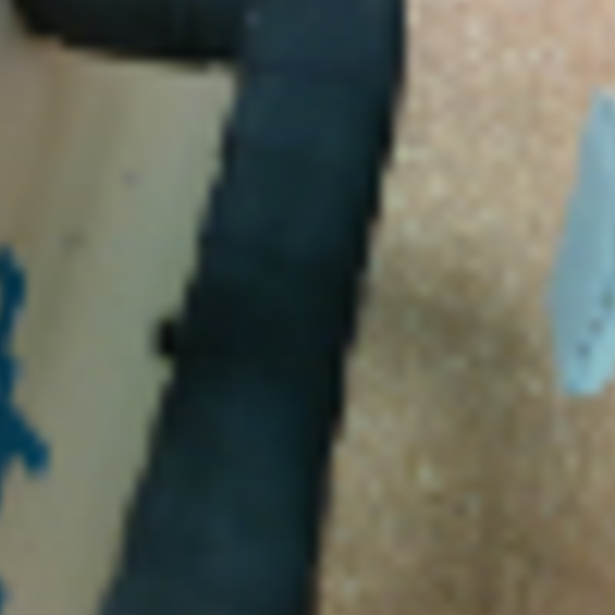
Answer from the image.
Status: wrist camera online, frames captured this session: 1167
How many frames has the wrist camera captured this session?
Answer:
1167 frames
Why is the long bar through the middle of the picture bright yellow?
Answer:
It isn't yellow; the bar is very dark, close to black with a bluish tint.
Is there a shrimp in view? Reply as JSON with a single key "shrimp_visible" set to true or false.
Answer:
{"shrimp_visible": false}
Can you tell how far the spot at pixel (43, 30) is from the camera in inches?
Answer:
The camera is 10.1 inches from the spot at pixel (43, 30).
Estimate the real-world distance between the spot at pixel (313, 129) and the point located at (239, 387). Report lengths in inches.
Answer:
It's about 1.9 inches.
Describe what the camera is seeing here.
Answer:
A blurry close-up shows a thick dark bar running at a slant from the top to the bottom of the view. To its right is a speckled tan surface with a pale blue piece at the edge, and to its left is a smoother beige-grey surface with some darker blue shapes at the edge.
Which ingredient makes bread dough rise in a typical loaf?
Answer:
Yeast
